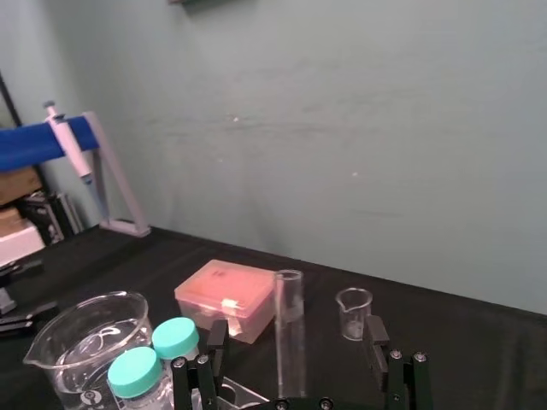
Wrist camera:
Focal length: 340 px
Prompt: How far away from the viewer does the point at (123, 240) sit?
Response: approx. 74.8 centimeters

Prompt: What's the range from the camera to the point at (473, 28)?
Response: approx. 54.6 centimeters

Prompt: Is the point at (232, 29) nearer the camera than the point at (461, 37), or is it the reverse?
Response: the point at (461, 37)

